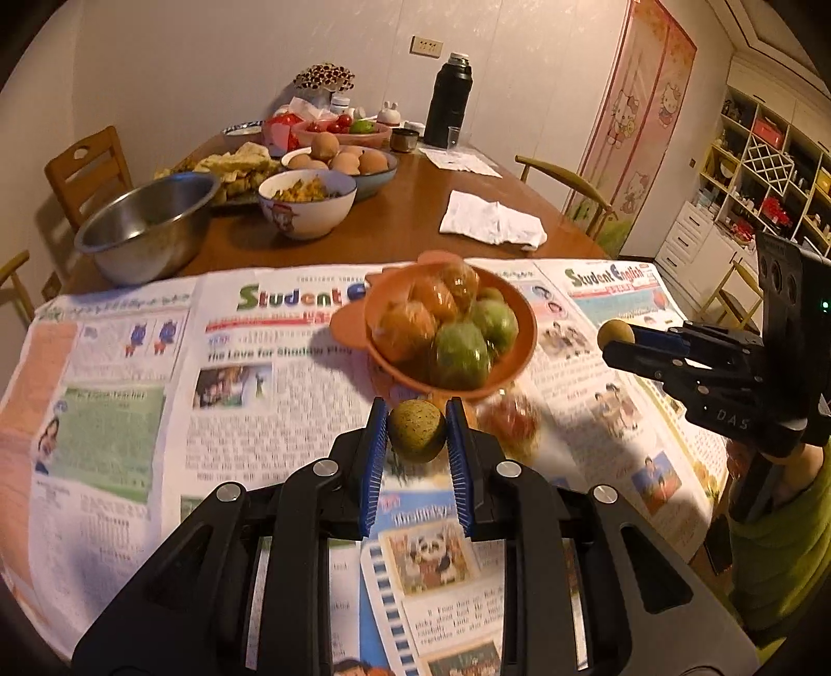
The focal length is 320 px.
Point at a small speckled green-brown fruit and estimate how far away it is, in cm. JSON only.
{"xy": [415, 429], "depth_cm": 11.0}
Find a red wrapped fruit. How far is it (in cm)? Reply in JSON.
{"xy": [506, 420], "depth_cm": 19.5}
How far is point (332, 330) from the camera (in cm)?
21.7
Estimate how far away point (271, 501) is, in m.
0.069
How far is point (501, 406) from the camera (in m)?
0.203
